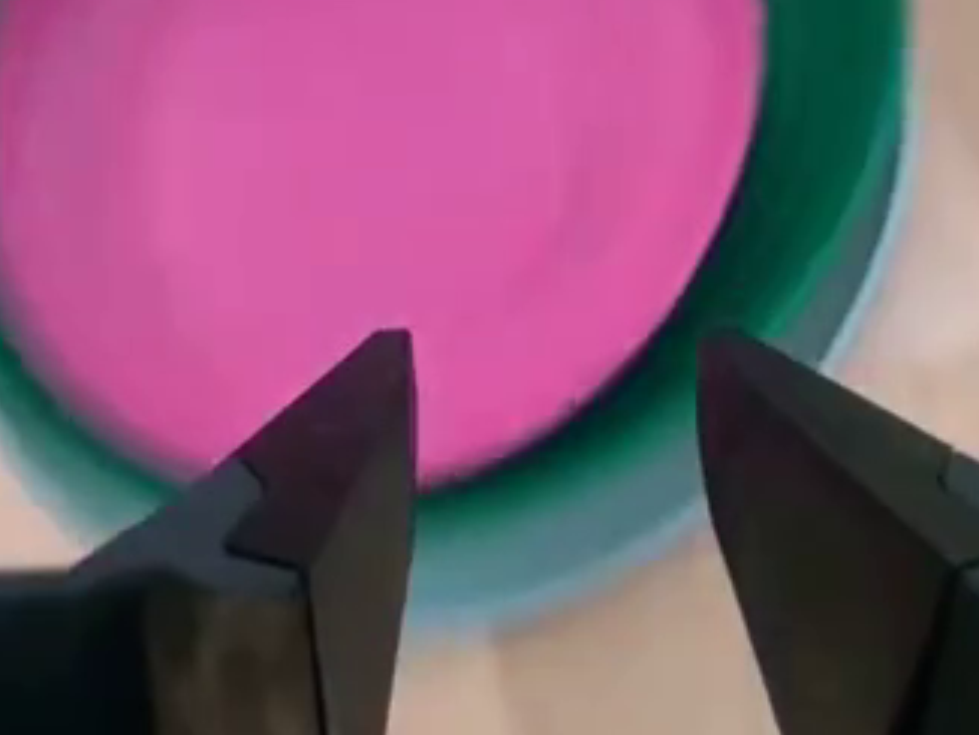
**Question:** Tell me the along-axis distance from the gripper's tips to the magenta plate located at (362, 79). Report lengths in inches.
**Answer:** Estimated 5.8 inches.

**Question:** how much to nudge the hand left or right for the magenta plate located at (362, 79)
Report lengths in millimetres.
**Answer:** 34 millimetres to the left, approximately.

